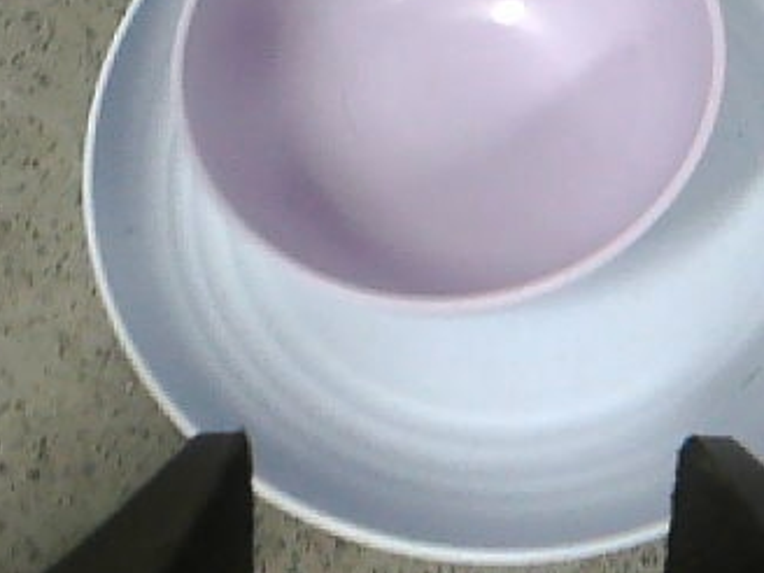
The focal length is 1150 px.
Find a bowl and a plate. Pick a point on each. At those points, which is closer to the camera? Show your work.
Bowl: pixel (450, 45), depth ≈ 33.8 cm
Plate: pixel (480, 436), depth ≈ 30.0 cm
Comparison: 30.0 < 33.8
Closer to the camera: plate
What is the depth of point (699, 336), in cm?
30.6
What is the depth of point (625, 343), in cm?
30.7
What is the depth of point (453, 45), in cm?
33.8
